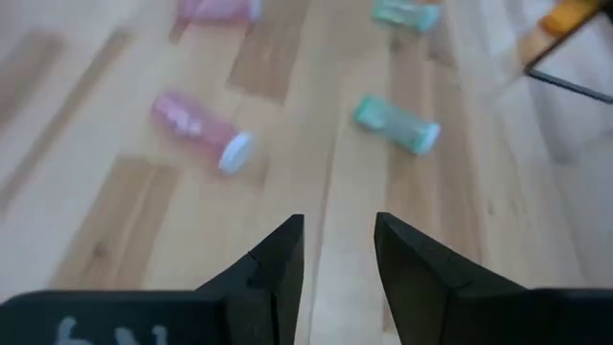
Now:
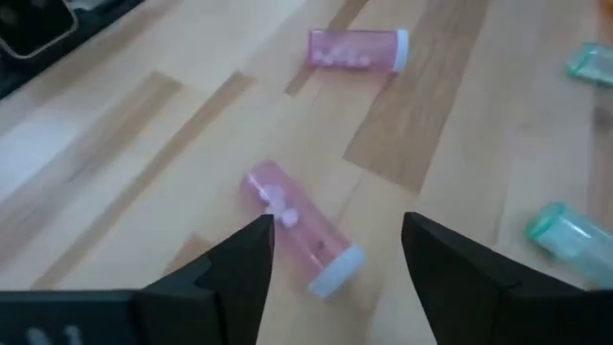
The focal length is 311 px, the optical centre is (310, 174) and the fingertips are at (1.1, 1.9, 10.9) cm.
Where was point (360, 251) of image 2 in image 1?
[249, 134]
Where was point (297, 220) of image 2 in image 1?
[200, 131]
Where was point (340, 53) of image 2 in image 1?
[206, 8]
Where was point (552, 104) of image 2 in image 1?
[364, 38]
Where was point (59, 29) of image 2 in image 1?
out of view
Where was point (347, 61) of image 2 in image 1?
[212, 15]
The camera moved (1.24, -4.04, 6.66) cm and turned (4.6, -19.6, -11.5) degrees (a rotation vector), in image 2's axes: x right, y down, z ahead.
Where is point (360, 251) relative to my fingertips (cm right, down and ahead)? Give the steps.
Match in image 1: (249, 134)
Lens distortion: small
With the camera's turn undone = (249, 134) rotated by (-4.6, 19.6, 11.5) degrees = (363, 159)
Parallax in y = 159 - 251 = -92 px
Pixels from centre = 159 - 174 = -15 px
Depth = (focal length * move down - pixels from centre * move ahead) / parallax = (311 * (-4.04) - (-15) * 6.66) / (-92) = (-1256.44 - (-99.9)) / (-92) = -1156.54 / (-92) = 12.6 cm
Right of the camera = (x - centre x) * depth / focal length = (360 - 310) * 12.6 / 311 = 2.0 cm
Down from the camera = (y - centre y) * depth / focal length = (251 - 174) * 12.6 / 311 = 3.1 cm
From the fingertips = (right, down, depth) - fingertips = (2.0, 3.1, 12.6) - (1.1, 1.9, 10.9) = (0.9, 1.2, 1.7) cm
Would closing now pinch that exact spot? maybe
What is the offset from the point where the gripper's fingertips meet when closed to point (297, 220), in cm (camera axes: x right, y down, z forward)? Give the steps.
Match in image 1: (200, 131)
Lens distortion: small
With the camera's turn undone = (200, 131) rotated by (-4.6, 19.6, 11.5) degrees = (318, 149)
Parallax in y = 149 - 220 = -71 px
Pixels from centre = 149 - 174 = -25 px
Depth = (focal length * move down - pixels from centre * move ahead) / parallax = (311 * (-4.04) - (-25) * 6.66) / (-71) = (-1256.44 - (-166.5)) / (-71) = -1089.94 / (-71) = 15.4 cm
Right of the camera = (x - centre x) * depth / focal length = (297 - 310) * 15.4 / 311 = -0.6 cm
Down from the camera = (y - centre y) * depth / focal length = (220 - 174) * 15.4 / 311 = 2.3 cm
From the fingertips = (right, down, depth) - fingertips = (-0.6, 2.3, 15.4) - (1.1, 1.9, 10.9) = (-1.7, 0.4, 4.5) cm
Would closing now pinch that exact spot? no
